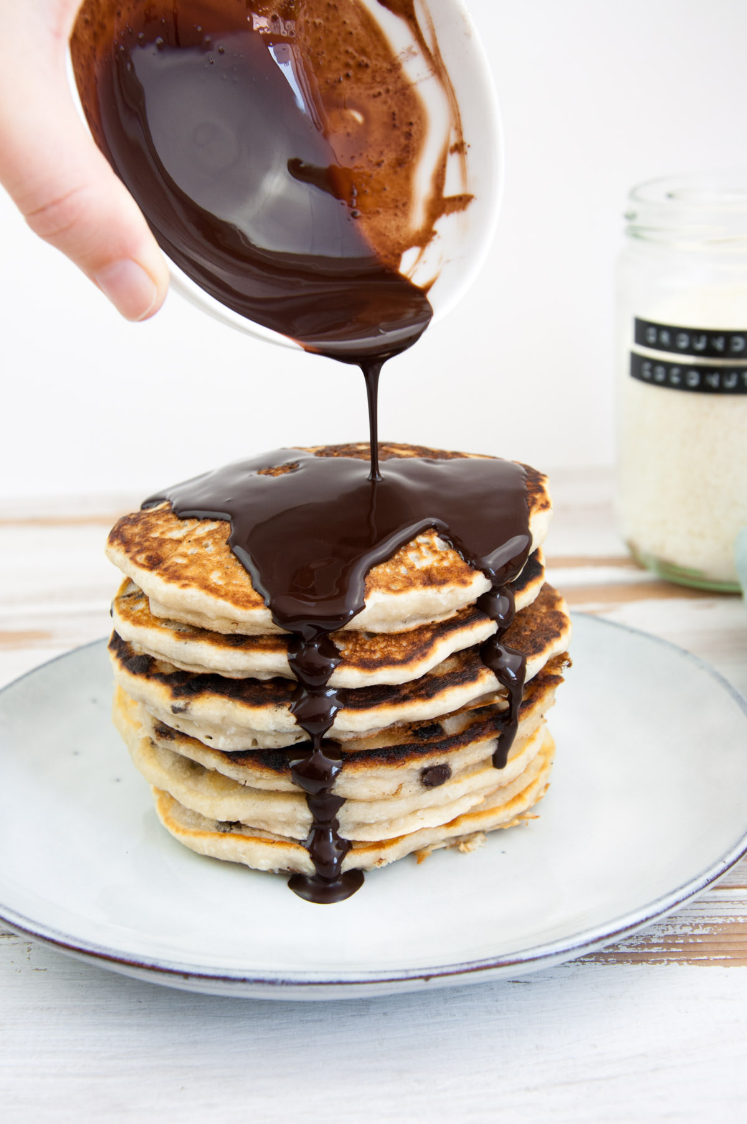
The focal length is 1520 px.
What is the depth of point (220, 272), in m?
0.365
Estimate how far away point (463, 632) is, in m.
0.355
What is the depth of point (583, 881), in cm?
35.4
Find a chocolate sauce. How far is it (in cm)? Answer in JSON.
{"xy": [330, 570], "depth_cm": 34.7}
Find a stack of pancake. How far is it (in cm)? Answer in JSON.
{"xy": [380, 681], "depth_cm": 34.3}
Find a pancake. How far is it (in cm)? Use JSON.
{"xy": [359, 708], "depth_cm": 34.7}
